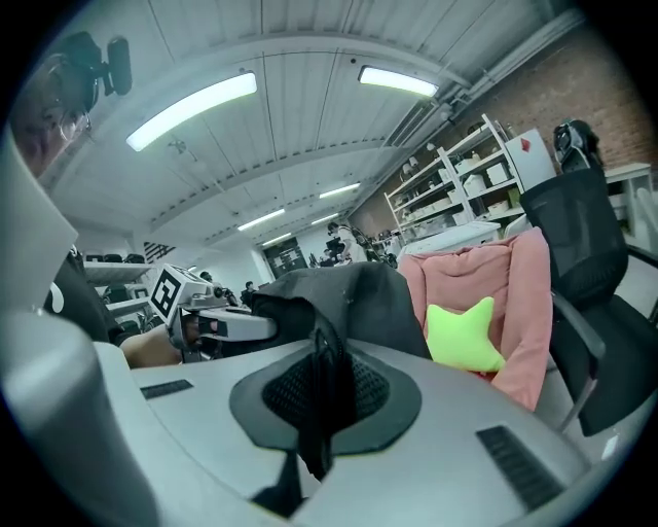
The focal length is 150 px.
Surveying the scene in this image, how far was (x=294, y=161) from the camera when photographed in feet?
8.18

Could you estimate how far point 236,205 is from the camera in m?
3.17

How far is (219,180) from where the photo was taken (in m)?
2.17

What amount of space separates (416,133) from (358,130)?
50.27 inches

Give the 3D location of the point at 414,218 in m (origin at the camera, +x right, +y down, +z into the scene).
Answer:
(2.054, -1.072, 3.454)

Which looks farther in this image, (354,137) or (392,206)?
(392,206)

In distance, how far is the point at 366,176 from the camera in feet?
14.71

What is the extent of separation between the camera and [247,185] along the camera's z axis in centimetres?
268.4

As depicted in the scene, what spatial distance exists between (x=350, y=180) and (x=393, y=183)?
1.30m

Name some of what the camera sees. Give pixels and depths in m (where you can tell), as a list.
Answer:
- seat [514, 300]
- cushion [464, 335]: 0.403 m

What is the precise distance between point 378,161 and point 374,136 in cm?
109.2

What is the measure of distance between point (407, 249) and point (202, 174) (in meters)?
3.02

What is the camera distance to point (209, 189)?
219.5 cm

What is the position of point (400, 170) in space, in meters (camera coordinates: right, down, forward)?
(1.919, -2.542, 3.705)

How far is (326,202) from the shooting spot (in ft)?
15.94

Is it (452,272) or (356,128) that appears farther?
(356,128)

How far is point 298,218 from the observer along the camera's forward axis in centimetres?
510.8

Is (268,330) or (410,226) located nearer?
(268,330)
